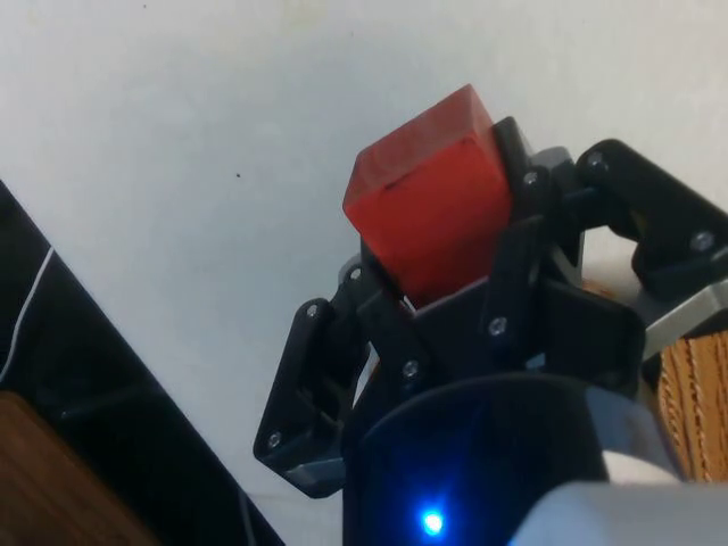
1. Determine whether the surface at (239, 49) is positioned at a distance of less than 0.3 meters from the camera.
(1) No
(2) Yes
1
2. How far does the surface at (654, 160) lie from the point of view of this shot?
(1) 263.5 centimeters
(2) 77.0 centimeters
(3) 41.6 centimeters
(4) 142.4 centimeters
3
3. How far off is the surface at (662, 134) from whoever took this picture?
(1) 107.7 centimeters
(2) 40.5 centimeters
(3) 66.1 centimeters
2
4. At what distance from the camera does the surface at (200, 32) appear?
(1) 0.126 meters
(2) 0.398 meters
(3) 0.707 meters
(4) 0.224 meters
2
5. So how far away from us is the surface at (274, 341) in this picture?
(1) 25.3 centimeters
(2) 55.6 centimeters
2
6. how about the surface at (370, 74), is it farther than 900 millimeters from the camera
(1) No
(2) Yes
1
